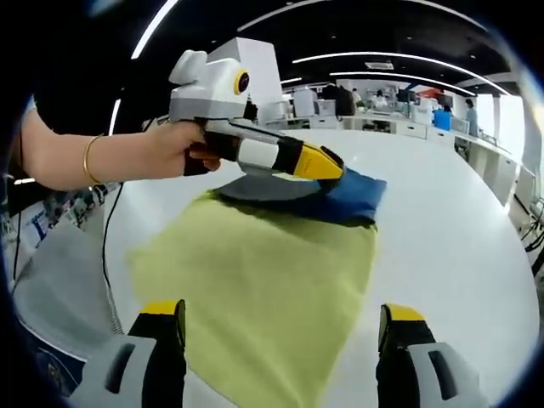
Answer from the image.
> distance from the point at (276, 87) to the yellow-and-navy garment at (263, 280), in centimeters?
369 centimeters
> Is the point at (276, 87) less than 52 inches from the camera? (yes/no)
no
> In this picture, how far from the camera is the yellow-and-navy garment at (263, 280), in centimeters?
17 centimeters
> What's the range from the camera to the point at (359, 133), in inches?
31 inches
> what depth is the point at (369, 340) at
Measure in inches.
4 inches
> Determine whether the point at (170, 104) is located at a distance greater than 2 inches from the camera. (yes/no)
yes
